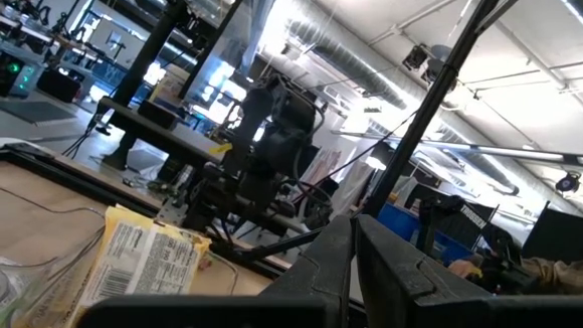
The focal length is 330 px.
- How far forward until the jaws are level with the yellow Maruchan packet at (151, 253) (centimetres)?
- approx. 20.9 centimetres
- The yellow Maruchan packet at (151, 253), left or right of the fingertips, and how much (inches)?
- left by 7.9 inches
